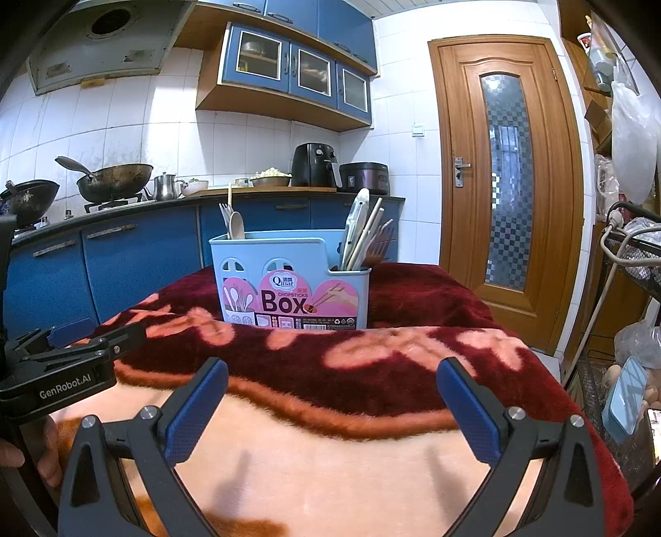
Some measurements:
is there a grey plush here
No
Point to any box, then give the depth in centimetres.
(x=289, y=264), 27 cm
Please tell me the depth of the point at (x=307, y=188) as seen from the camera. [centimetres] Tell me briefly.
Roughly 94 cm.
Point to the blanket, then give the depth in centimetres.
(x=331, y=475), 11 cm
Quick one: depth of the point at (x=333, y=213), in centimetres? Tell me briefly.
Depth: 111 cm.
What's the camera depth reading for the wooden door at (x=510, y=198), in centimetres? Tell me briefly.
Its depth is about 107 cm.
